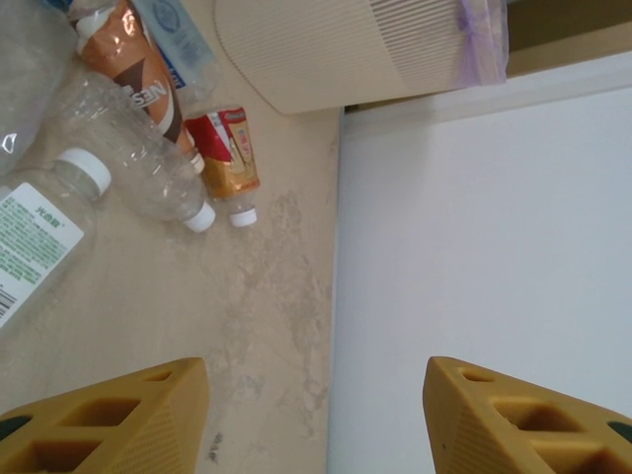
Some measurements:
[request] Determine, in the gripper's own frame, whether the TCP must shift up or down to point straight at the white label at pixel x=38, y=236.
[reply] To aim directly at the white label at pixel x=38, y=236, the end effector must shift, in its own frame, down.
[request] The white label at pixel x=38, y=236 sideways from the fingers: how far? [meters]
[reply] From here, 0.188 m left.
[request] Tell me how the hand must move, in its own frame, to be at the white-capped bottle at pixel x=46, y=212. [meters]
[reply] Move 0.186 m left, 0.033 m down and 0.172 m forward.
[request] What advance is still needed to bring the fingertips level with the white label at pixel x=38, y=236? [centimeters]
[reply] 16.0 cm.
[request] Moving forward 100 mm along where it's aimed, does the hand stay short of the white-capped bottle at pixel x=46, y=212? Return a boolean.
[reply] True
